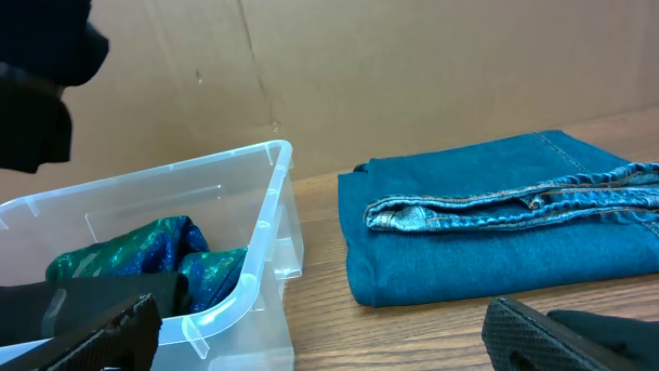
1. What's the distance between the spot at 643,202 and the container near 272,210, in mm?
329
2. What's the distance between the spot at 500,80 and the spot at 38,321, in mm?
669
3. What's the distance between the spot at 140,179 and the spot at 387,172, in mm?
312
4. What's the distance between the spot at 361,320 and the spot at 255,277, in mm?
163
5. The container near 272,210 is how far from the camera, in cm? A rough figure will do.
27
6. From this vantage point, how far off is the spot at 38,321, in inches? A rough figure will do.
11
